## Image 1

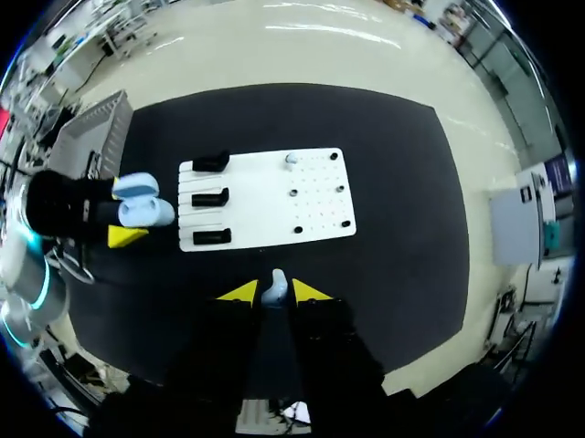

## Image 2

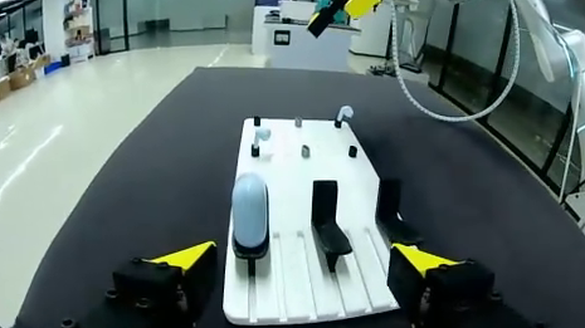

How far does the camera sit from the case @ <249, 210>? 16.4 cm.
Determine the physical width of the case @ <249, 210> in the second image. 2.4 cm.
